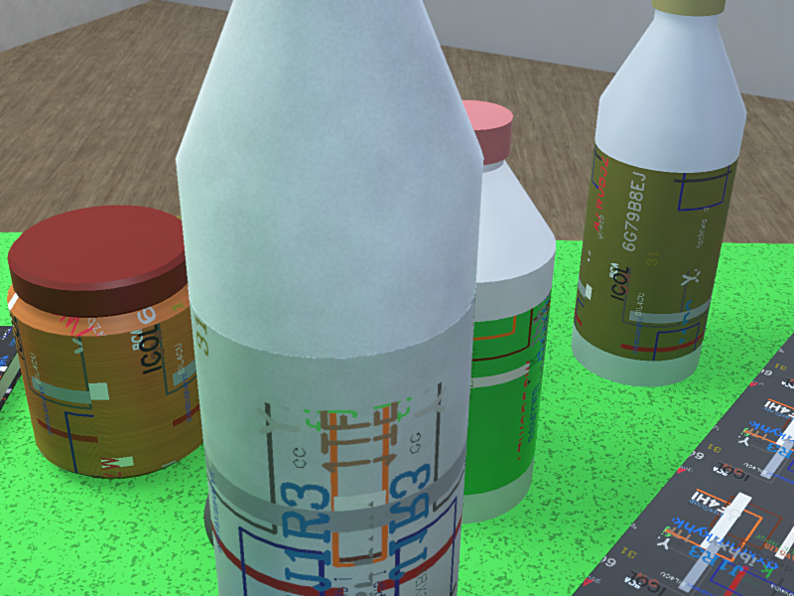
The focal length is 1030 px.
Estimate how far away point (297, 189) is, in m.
0.22
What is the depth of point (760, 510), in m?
0.34
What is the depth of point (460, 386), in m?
0.27
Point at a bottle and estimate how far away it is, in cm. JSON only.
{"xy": [658, 201], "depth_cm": 44.8}
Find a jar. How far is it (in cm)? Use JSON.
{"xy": [106, 340], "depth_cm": 39.2}
